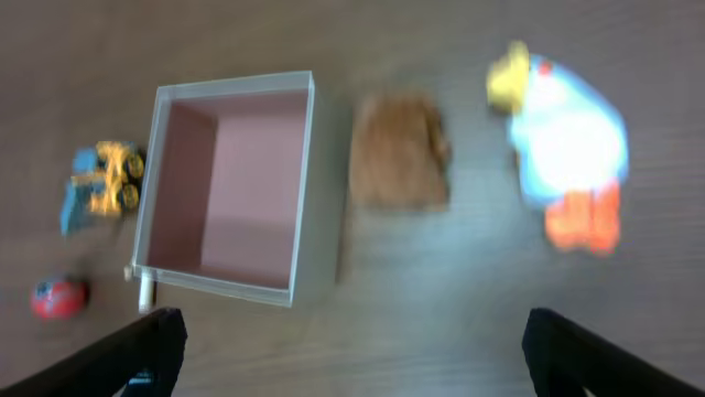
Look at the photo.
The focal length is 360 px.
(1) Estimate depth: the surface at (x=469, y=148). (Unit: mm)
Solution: About 344 millimetres
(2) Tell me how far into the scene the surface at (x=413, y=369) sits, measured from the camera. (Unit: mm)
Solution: About 339 millimetres
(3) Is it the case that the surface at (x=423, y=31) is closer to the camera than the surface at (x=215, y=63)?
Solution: Yes
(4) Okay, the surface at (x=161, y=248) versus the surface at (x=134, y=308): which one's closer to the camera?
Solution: The surface at (x=161, y=248)
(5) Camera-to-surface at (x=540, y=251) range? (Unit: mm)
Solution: About 311 millimetres
